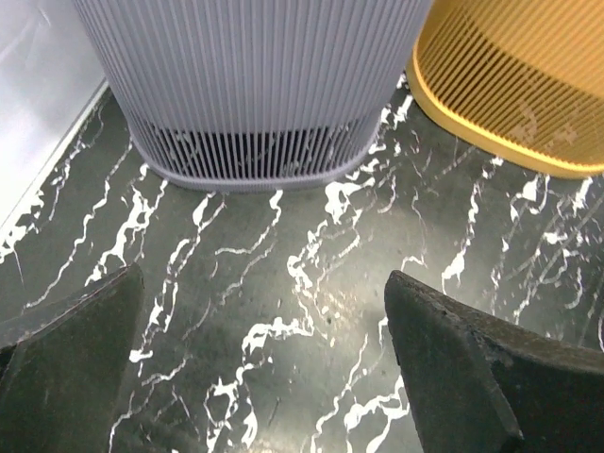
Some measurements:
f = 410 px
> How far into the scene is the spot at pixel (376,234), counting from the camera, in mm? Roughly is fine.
389 millimetres
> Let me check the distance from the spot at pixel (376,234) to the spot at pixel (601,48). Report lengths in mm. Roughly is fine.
208 millimetres
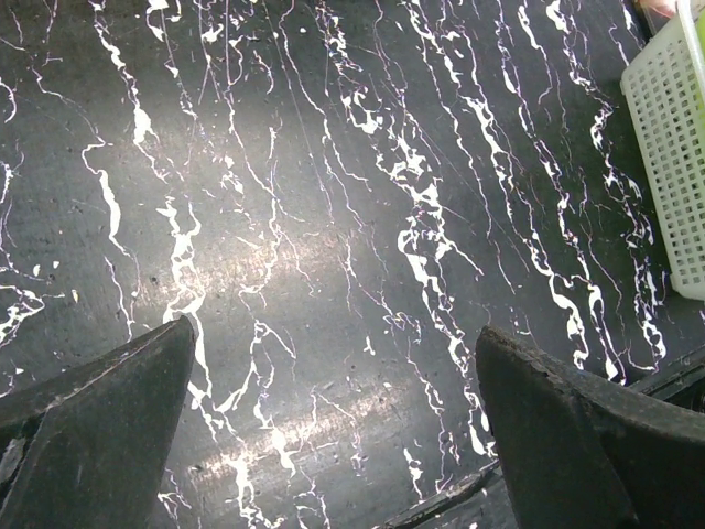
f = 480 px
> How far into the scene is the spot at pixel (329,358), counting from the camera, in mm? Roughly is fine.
373 millimetres
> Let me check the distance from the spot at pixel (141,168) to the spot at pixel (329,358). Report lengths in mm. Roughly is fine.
202 millimetres
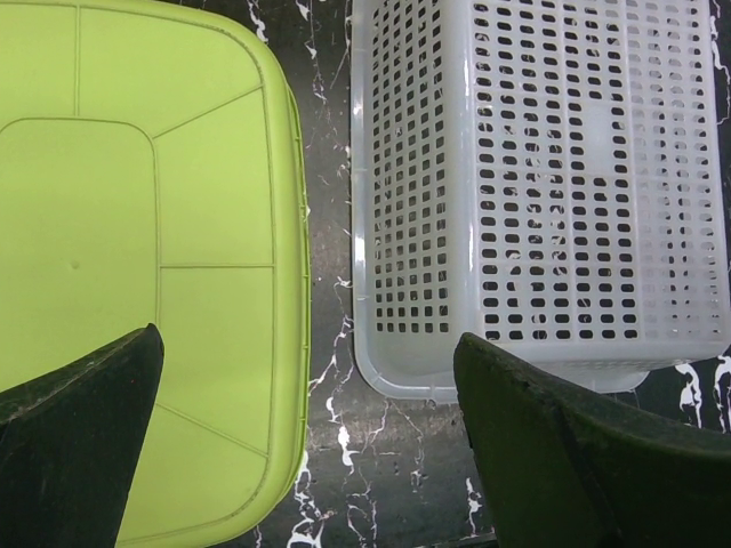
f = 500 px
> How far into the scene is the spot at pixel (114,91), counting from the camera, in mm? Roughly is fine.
261 millimetres
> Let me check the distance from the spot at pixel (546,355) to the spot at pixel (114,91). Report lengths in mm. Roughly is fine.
290 millimetres
